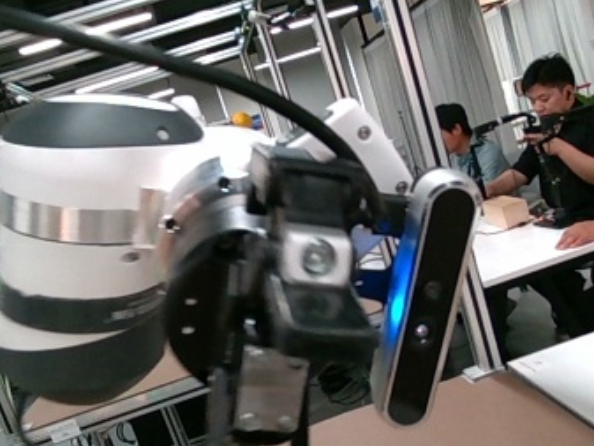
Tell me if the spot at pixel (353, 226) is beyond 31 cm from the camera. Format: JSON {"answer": false}
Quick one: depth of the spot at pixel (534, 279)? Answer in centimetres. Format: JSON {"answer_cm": 205.7}
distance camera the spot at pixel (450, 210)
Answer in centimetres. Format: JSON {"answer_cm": 22.3}
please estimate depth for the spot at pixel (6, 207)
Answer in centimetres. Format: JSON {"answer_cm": 29.7}
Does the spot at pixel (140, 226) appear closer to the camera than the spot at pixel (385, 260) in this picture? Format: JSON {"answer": false}
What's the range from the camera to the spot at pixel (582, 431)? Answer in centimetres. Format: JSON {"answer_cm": 97.9}
